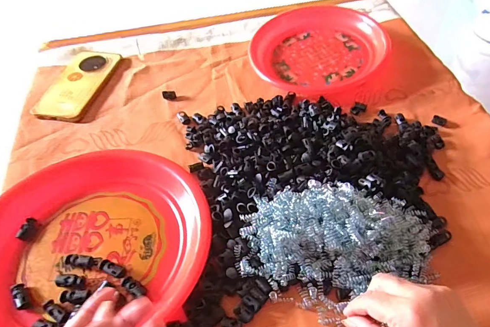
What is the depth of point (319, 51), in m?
0.535
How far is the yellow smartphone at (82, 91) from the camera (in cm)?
52.8
